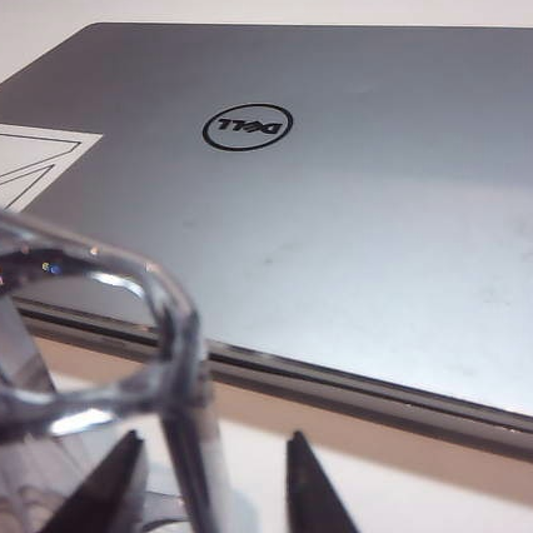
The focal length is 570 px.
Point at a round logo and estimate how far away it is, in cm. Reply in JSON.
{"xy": [247, 126], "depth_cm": 24.8}
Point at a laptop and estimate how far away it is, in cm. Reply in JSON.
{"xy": [406, 220], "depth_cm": 18.8}
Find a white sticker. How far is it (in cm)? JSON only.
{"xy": [3, 164], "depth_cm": 24.9}
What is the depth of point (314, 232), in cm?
19.0
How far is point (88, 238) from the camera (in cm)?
19.2
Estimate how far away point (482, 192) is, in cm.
19.5
